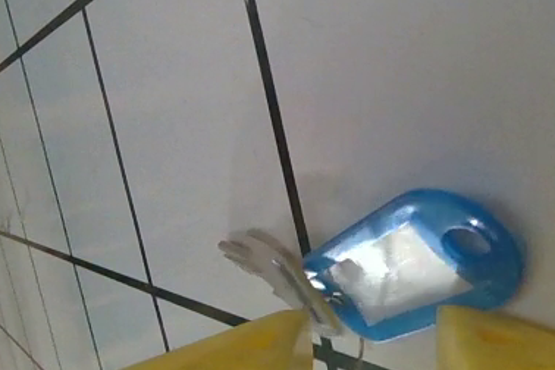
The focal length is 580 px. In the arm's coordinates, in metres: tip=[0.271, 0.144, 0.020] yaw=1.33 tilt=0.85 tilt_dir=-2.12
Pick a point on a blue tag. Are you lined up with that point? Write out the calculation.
Blue tag: at (429, 250)
Going straight down, the gripper lands at: (414, 315)
Gap right in the picture ≈ 0.004 m
Gap up in the picture ≈ 0.014 m
Picture right, in the arm's axes = (cos(yaw), sin(yaw)) = (cos(1.33), sin(1.33)) = (0.238, 0.971)
Picture up, in the arm's axes = (-sin(yaw), cos(yaw)) = (-0.971, 0.238)
Move = gap right × picture right + gap up × picture up = 0.004 × (0.238, 0.971) + 0.014 × (-0.971, 0.238) = (-0.013, 0.007) m
New position = tip + move = (0.271, 0.144) + (-0.013, 0.007) = (0.258, 0.151) m
Distance to move = √((-0.013)² + 0.007²) = 0.015 m
Lined up (within 0.02 m)? 0.015 < 0.02, so yes
